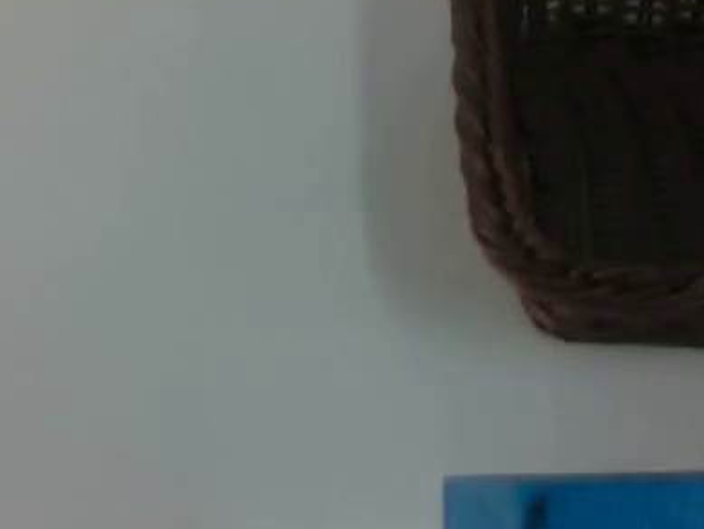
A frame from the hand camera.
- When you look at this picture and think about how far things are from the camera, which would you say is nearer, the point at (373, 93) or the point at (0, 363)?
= point at (0, 363)
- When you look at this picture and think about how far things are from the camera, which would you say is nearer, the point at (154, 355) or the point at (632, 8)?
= point at (154, 355)
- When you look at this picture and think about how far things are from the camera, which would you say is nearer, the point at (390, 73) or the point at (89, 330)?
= point at (89, 330)
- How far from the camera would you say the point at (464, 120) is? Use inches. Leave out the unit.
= 14.9
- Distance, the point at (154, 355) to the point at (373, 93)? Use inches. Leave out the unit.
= 6.0
